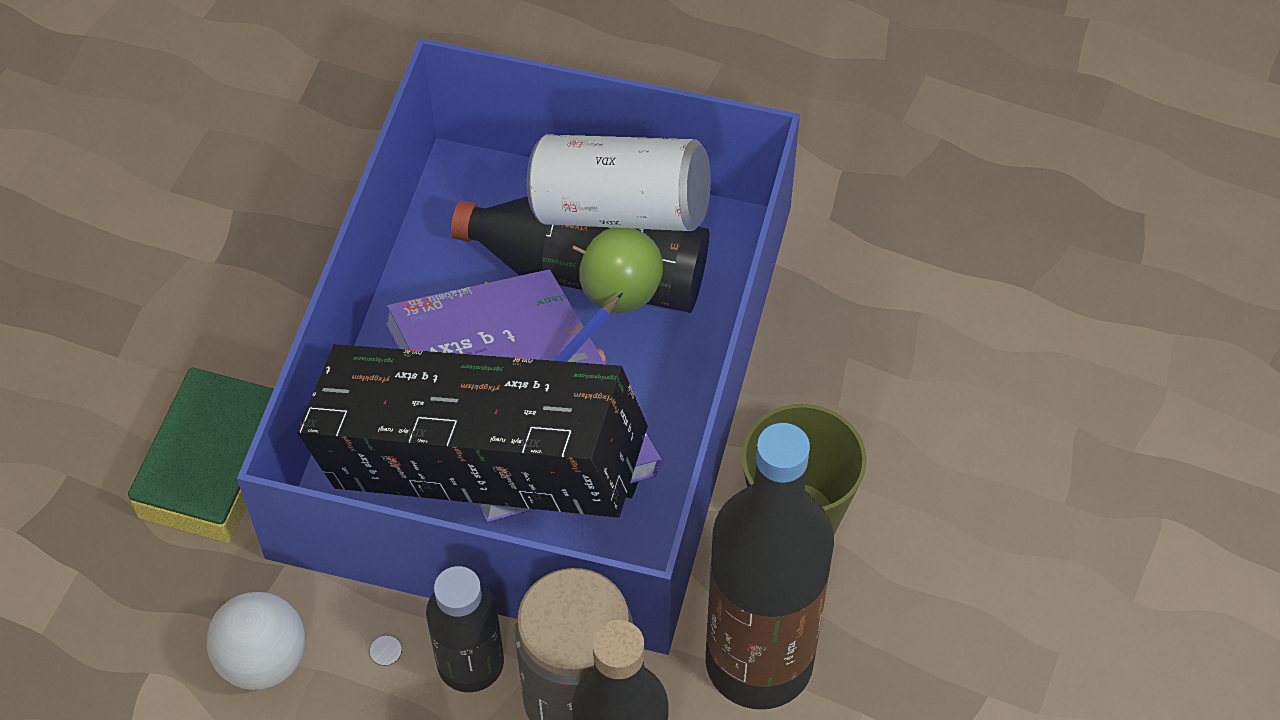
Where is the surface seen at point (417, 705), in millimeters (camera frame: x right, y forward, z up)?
(-154, 1428, -239)

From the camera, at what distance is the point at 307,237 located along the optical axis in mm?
1639

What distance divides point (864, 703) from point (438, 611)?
305 mm

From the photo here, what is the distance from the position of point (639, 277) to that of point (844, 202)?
0.240 meters

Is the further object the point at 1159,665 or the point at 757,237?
the point at 757,237

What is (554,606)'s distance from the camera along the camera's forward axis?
132.4 cm

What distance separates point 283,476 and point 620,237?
29.7 cm

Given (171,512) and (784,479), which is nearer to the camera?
(784,479)

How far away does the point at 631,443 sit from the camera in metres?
1.377

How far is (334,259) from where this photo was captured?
1.483 meters

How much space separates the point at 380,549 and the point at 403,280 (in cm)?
27.1

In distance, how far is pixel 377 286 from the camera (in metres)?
1.610

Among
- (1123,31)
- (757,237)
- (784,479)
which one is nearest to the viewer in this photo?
(784,479)

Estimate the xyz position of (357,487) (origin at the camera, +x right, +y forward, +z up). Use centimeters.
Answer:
(-19.5, 142.9, -8.8)

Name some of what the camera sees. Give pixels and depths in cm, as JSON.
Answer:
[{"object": "ball", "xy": [255, 640], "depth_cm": 138.6}, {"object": "sponge", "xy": [201, 456], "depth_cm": 149.3}]

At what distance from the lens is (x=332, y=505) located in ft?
4.539

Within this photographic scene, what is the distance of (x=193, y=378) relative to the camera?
5.015ft

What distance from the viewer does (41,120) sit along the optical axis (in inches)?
67.05
